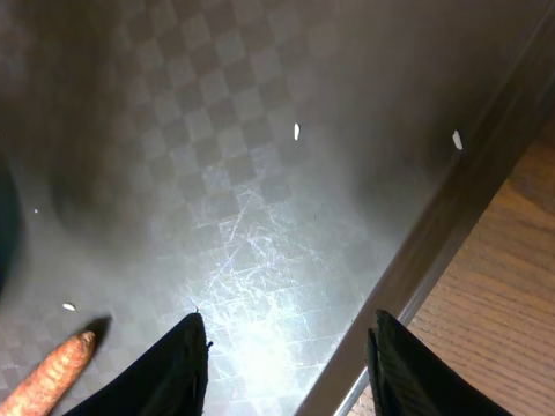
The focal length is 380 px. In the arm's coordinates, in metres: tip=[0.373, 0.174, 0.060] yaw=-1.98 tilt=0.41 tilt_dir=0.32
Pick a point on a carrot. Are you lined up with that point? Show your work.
Carrot: at (36, 394)
Going straight down, the gripper lands at: (326, 268)
Gap right in the image ~ -0.152 m
Gap up in the image ~ -0.079 m
Image right, in the arm's axes = (cos(yaw), sin(yaw)) = (cos(-1.98), sin(-1.98)) = (-0.398, -0.917)
Image up, in the arm's axes = (-sin(yaw), cos(yaw)) = (0.917, -0.398)
Move = gap right * image right + gap up * image up = -0.152 * (-0.398, -0.917) + (-0.079) * (0.917, -0.398) = (-0.012, 0.171) m
New position = tip + move = (0.373, 0.174) + (-0.012, 0.171) = (0.361, 0.345) m
Distance to move = sqrt((-0.012)**2 + 0.171**2) = 0.171 m
Lined up (within 0.02 m)? 0.171 >= 0.02, so no
